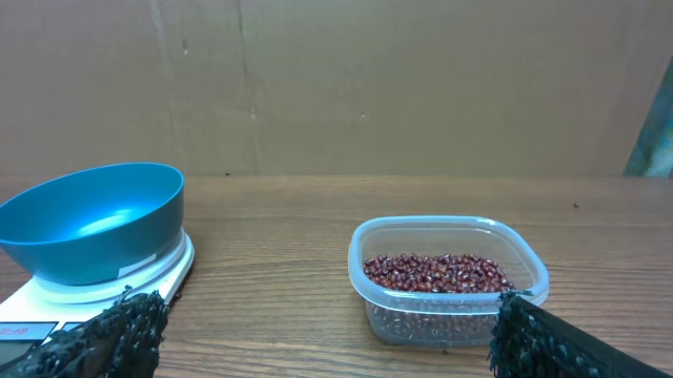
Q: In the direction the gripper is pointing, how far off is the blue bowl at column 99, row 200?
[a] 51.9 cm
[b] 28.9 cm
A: b
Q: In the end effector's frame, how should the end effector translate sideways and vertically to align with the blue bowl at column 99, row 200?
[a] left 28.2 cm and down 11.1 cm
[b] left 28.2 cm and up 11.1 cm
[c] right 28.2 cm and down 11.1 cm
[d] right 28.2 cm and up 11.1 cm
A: a
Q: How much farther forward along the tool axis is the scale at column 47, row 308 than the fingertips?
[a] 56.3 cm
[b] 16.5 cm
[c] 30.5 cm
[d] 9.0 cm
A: b
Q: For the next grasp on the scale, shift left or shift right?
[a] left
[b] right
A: a
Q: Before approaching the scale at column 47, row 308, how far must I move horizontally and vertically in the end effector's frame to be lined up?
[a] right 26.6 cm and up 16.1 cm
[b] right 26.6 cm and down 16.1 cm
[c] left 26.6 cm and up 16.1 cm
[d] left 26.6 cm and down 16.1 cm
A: d
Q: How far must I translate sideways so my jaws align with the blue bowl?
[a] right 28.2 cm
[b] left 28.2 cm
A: b
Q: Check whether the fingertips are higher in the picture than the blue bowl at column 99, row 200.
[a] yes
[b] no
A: b
